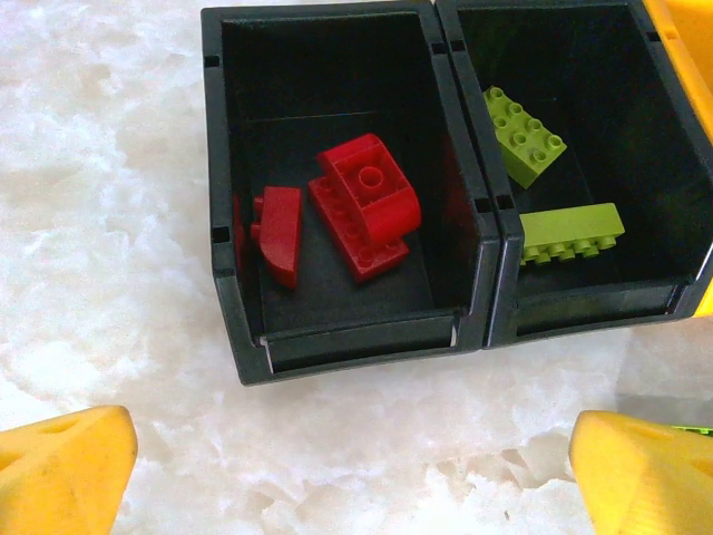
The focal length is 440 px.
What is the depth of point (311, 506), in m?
0.217
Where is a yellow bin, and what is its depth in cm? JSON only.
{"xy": [684, 21], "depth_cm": 25.5}
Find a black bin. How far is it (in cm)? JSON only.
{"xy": [303, 78], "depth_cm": 25.6}
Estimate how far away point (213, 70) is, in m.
0.203
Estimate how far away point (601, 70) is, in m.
0.263
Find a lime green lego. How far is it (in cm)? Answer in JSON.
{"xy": [568, 233], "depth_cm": 24.1}
